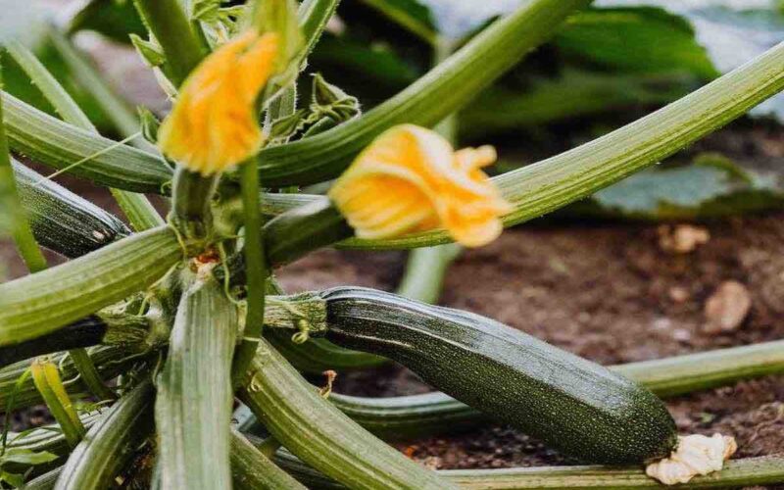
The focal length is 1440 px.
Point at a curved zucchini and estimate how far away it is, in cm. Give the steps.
Position in the image: (508, 375)
Edge pixels: (322, 296), (672, 443)
Apparent size = √((672 - 322)² + (443 - 296)²) = 380 px
Real size ≈ 19.1 cm
Distance from the camera = focal length · real size / apparent size = 1440 · 19.1 / 380 = 72.4 cm
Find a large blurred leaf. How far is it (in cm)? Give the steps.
Position in the image: (567, 99)
Edge pixels: (460, 119), (691, 79)
Apparent size = √((691 - 460)² + (119 - 79)²) = 234 px
Real size ≈ 18.4 cm
Distance from the camera = focal length · real size / apparent size = 1440 · 18.4 / 234 = 113.2 cm
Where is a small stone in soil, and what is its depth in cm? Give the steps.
Position in the image: (682, 237)
Edge pixels: (659, 239), (710, 236)
Apparent size = √((710 - 659)² + (239 - 236)²) = 51 px
Real size ≈ 3.7 cm
Distance from the camera = focal length · real size / apparent size = 1440 · 3.7 / 51 = 104.5 cm
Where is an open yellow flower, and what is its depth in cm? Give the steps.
Position in the image: (419, 189)
Edge pixels: (339, 179), (508, 203)
Apparent size = √((508 - 339)² + (203 - 179)²) = 171 px
Real size ≈ 7.0 cm
Distance from the camera = focal length · real size / apparent size = 1440 · 7.0 / 171 = 58.9 cm
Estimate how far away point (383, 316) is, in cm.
71.9
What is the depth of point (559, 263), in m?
1.049
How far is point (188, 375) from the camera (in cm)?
63.5
